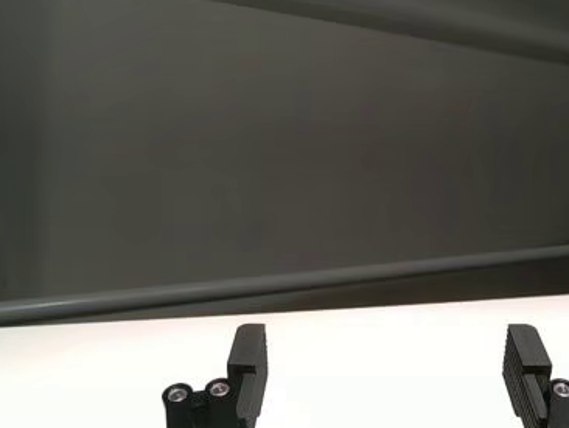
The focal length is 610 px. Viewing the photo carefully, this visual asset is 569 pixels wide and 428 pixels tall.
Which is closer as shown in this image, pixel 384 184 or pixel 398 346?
pixel 398 346

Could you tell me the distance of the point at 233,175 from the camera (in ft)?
2.915

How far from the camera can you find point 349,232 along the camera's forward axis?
103.1 cm

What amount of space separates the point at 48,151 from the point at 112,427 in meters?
0.529

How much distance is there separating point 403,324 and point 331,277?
1.183 feet

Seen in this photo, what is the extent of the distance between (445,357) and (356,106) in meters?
0.597

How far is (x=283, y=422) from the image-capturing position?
1.070ft

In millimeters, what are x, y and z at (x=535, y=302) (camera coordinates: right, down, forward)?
(221, 78, 520)

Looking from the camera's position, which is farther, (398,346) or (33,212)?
(33,212)

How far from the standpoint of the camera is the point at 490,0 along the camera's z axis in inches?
39.83

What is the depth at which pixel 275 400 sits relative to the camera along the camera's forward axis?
13.47 inches

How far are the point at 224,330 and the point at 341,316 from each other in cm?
8.9

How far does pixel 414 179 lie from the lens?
1.060m

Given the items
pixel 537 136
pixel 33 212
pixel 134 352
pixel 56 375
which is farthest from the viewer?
pixel 537 136

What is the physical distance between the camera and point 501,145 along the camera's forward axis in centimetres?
113.9

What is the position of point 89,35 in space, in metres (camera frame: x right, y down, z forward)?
(-0.229, -0.212, 0.736)

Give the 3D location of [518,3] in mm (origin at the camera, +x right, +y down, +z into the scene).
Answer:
(424, -382, 1046)

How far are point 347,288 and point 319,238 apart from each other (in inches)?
4.16

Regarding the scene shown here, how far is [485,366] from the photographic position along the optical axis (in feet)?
1.333

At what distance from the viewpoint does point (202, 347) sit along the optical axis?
384 mm

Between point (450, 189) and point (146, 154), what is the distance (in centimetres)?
57.0

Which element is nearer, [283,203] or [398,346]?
[398,346]

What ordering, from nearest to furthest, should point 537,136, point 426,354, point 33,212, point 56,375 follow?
1. point 56,375
2. point 426,354
3. point 33,212
4. point 537,136
